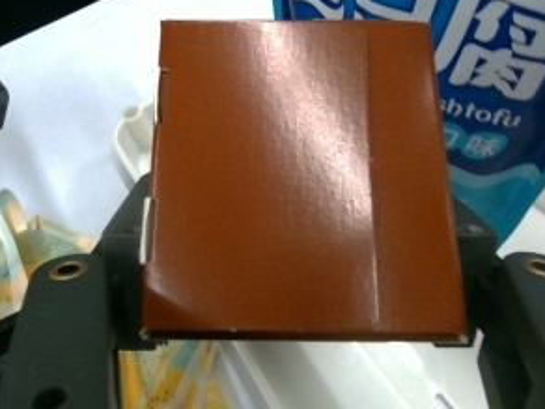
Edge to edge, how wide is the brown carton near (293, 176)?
roughly 5.7 centimetres
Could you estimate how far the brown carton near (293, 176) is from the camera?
roughly 7.8 centimetres
